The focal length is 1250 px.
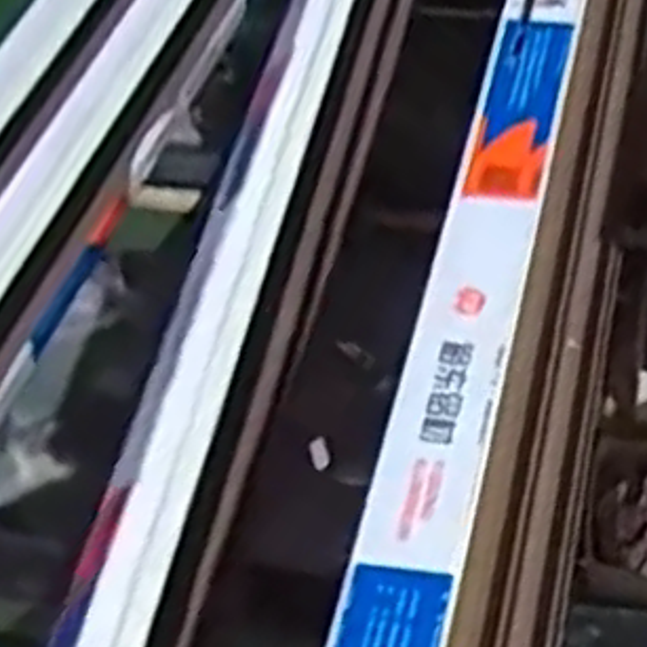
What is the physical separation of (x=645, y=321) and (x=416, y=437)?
35.3cm

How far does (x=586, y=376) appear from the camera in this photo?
0.749 metres

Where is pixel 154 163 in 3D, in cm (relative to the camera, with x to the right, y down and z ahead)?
(-11.4, -10.8, 90.3)

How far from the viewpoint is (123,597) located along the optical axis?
2.075 ft

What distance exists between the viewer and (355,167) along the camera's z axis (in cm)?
87.0

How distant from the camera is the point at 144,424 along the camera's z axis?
70.8 centimetres

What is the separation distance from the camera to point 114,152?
2.952 ft

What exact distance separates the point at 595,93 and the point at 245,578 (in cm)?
37.5

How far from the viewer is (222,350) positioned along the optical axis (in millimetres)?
739

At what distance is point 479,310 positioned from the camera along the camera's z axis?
0.601 metres

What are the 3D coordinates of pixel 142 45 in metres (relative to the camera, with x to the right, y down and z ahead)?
(-0.130, -0.202, 0.976)

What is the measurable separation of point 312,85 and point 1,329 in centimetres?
27.2

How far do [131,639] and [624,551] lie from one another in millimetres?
357

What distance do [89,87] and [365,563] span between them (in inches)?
21.36

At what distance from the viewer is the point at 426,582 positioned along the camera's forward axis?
49.6 centimetres

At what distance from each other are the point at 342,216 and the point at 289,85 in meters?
0.103

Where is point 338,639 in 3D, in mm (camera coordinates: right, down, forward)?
(6, 126, 489)

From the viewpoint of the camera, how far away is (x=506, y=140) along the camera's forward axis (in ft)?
2.203
